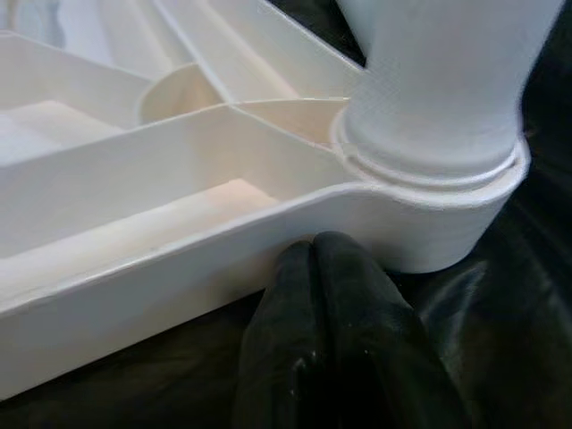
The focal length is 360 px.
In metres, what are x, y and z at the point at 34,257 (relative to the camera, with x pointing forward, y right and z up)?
(0.112, -0.078, -0.015)

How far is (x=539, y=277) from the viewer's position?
3.88 inches

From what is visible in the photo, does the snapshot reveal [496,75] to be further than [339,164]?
No

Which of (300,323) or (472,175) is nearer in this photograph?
(300,323)

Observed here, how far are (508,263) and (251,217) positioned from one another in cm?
7.6

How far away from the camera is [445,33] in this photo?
2.66 inches

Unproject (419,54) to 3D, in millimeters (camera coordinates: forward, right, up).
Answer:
(73, 27, 31)

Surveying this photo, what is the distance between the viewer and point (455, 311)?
0.319 ft

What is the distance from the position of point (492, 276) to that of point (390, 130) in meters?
0.05

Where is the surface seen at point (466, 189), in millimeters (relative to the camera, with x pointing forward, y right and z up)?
(86, 43, 5)

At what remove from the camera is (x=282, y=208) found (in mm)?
82

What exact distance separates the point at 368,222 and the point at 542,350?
0.171 feet

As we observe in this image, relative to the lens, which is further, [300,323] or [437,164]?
[437,164]

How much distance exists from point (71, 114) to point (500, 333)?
188mm

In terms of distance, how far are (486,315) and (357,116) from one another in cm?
6.2

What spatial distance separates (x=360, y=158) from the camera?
9.1 cm

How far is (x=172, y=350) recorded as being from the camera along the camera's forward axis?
9.5 cm

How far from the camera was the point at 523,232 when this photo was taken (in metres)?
0.11

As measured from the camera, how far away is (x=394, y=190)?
8.5 cm

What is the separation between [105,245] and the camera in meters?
0.12

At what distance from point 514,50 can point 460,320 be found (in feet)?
0.21
